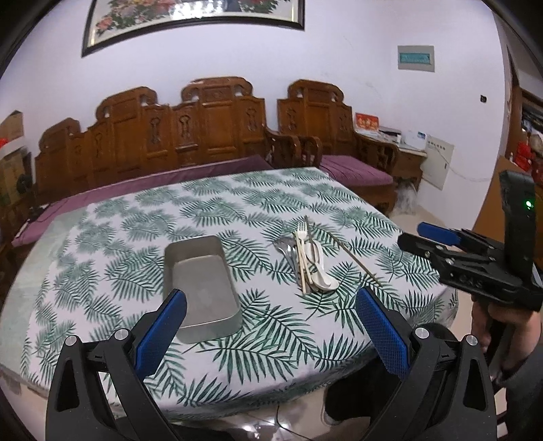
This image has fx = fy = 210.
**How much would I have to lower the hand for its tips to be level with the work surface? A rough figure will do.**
213 millimeters

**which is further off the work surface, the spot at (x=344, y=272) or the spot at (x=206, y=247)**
the spot at (x=206, y=247)

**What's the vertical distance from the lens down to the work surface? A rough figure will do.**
317 millimeters

